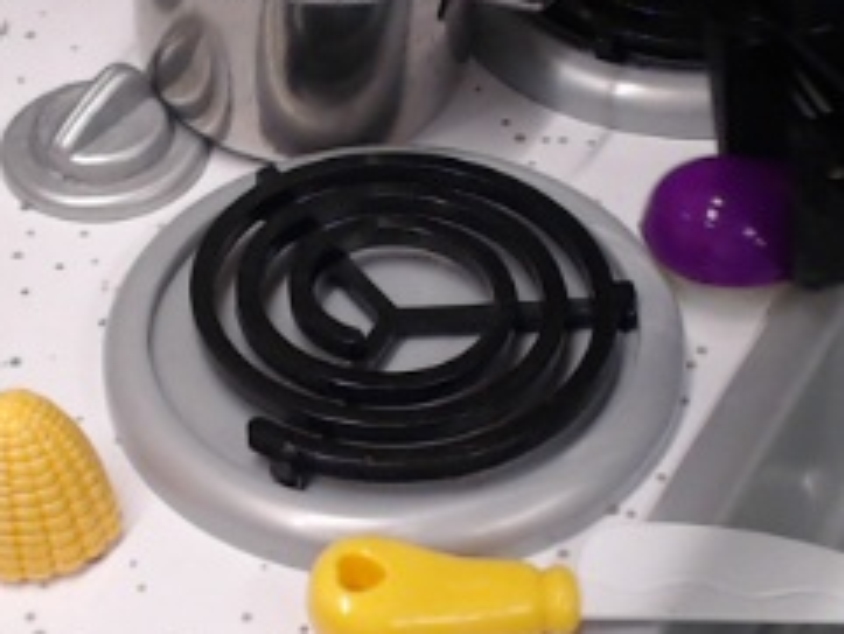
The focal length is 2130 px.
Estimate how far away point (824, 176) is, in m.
0.46
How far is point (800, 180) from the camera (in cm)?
46.8
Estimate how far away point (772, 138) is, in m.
0.52
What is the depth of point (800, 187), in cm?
46.9
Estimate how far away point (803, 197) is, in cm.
46.9
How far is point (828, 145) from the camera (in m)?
0.45
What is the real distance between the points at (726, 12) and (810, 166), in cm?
5.1
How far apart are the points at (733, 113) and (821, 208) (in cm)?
5.6
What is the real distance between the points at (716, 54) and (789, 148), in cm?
3.9
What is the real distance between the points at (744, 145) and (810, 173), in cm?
6.0
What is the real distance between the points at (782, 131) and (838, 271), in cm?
4.7
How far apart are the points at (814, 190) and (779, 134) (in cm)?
6.1
